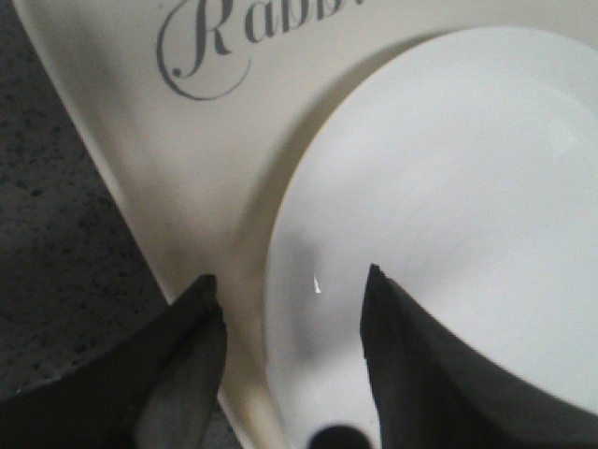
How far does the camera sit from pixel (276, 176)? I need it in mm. It's about 150 millimeters away.
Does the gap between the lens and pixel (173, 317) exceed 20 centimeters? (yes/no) No.
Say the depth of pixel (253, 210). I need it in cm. Looks like 14.8 centimeters.
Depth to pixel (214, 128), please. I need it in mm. Around 146 millimeters.
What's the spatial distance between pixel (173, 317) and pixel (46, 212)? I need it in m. Straight line: 0.066 meters.
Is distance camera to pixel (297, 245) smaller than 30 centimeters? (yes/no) Yes.
